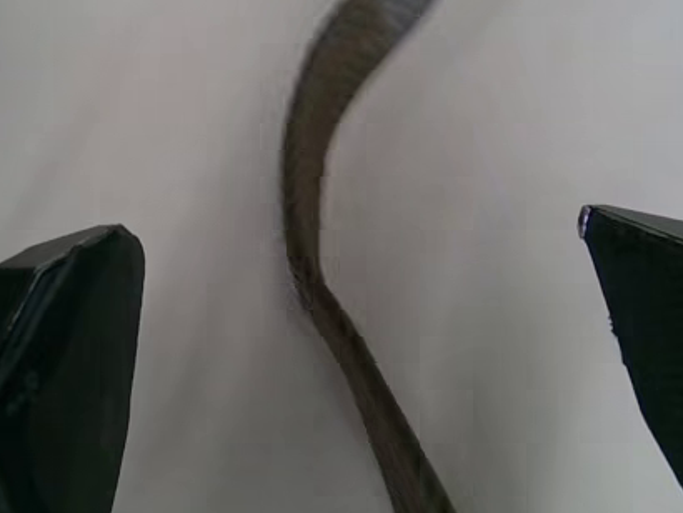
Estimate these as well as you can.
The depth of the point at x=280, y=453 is 15 cm.
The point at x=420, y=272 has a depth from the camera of 16 cm.
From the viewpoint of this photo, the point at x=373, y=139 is 17 cm away.
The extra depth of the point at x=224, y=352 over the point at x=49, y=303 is 10 cm.
